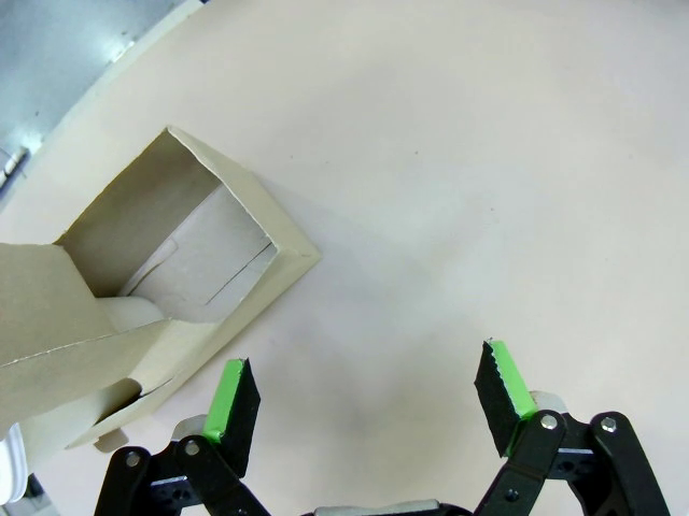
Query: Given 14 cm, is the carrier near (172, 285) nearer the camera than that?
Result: No.
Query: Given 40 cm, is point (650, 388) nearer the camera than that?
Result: Yes.
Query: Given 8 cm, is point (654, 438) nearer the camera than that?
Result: No.
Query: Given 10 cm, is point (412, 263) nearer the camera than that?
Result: No.
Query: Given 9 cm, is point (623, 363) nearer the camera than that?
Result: No.
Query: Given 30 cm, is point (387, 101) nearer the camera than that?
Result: Yes.
